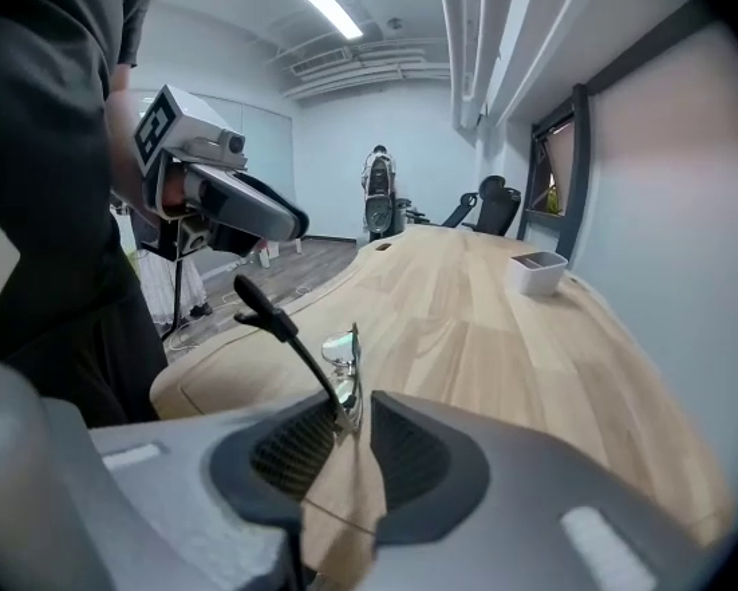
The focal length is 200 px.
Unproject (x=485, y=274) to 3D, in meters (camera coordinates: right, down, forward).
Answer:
(0.318, -0.057, 0.513)

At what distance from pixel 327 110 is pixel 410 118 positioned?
59.51 inches

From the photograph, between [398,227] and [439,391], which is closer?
[439,391]

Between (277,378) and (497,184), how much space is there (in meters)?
1.60

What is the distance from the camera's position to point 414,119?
252.1 centimetres

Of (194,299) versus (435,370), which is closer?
(435,370)

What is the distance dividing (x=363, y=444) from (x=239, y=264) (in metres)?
3.19

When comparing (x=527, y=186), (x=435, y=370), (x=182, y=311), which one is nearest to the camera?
(x=435, y=370)

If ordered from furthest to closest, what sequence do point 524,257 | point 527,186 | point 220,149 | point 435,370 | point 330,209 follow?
point 330,209 > point 527,186 > point 524,257 > point 435,370 > point 220,149

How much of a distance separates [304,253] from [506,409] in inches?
134.77

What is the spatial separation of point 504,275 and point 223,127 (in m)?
0.65

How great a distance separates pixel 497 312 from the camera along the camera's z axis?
1.110ft

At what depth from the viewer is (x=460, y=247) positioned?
0.77 metres

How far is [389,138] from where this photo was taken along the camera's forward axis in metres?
2.76

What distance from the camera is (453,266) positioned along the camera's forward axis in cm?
55.6

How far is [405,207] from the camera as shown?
9.333ft

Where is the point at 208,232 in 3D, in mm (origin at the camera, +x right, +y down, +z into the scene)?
(-165, -66, 166)

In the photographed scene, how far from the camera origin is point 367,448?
0.14m

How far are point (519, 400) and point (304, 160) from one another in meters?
4.33

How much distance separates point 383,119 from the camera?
8.682ft

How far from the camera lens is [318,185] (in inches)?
135.41

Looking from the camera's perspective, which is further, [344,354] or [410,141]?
[410,141]

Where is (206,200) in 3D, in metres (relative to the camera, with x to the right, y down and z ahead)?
(-0.127, -0.076, 0.122)
